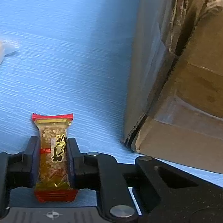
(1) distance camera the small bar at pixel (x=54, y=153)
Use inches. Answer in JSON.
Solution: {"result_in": 5.3}
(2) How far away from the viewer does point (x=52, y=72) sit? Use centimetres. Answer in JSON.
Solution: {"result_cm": 21.2}
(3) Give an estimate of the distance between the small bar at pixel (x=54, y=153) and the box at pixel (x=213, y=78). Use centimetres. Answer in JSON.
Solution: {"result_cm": 9.7}
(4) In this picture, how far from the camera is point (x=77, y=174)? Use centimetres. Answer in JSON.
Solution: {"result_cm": 9.5}
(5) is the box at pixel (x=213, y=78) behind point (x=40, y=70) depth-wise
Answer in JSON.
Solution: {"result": false}
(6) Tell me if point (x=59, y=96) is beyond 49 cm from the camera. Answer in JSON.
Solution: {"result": false}
